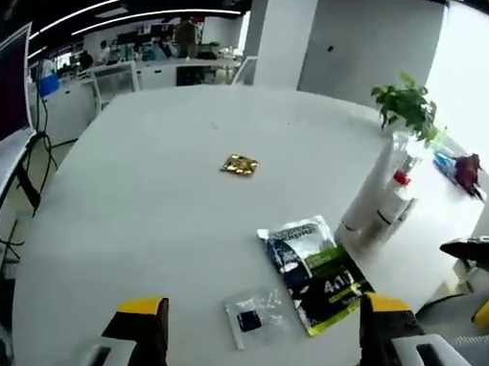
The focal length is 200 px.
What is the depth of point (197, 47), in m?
2.39
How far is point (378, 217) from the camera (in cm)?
23.9
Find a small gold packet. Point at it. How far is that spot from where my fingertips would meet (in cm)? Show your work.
Where the fingertips would meet: at (255, 284), depth ≈ 12.4 cm
Small gold packet: at (239, 165), depth ≈ 40.0 cm
Forward = object depth - fingertip depth = 40.0 - 12.4 = 27.6 cm
Right of the fingertips ≈ -3.8 cm
Down from the fingertips ≈ -13.2 cm
Straight-line distance = sqrt(forward^2 + right^2 + down^2) = sqrt(27.6^2 + (-3.8)^2 + (-13.2)^2) = 30.8 cm
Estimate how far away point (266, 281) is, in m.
0.24
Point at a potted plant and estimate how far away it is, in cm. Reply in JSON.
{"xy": [405, 102], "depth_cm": 67.8}
